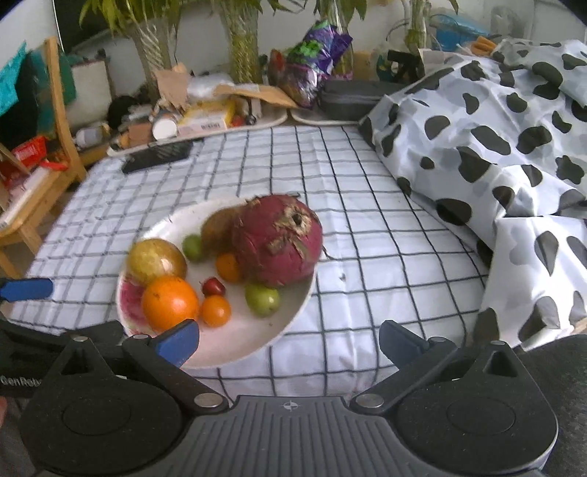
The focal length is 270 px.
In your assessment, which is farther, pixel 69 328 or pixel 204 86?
pixel 204 86

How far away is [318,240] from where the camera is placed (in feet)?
0.689

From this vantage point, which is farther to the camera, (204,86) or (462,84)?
(204,86)

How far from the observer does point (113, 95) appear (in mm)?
831

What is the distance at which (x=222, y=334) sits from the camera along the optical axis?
23.0 cm

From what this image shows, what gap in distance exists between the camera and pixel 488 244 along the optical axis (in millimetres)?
248

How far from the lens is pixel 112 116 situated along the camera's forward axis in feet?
2.534

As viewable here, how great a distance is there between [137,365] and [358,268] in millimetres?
237

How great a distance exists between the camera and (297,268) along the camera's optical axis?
0.204 metres

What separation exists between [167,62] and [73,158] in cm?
52.0

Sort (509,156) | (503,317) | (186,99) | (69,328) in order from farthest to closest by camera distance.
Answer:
(186,99)
(509,156)
(69,328)
(503,317)

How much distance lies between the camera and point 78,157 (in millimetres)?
737

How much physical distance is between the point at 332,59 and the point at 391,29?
2.194ft

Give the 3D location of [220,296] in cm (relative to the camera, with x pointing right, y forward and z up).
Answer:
(-6.1, 23.7, -3.6)

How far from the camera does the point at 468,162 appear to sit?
276 mm

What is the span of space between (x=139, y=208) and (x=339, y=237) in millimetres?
298

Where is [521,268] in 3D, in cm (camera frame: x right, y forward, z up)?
(20.9, 18.2, -1.1)

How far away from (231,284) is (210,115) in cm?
42.1

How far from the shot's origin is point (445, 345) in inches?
3.14

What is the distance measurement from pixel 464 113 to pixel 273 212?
394 mm

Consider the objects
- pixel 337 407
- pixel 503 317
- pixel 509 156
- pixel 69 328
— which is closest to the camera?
pixel 337 407

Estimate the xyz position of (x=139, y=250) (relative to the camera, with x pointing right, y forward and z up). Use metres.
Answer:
(-0.142, 0.233, 0.005)

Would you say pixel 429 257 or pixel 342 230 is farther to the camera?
pixel 342 230
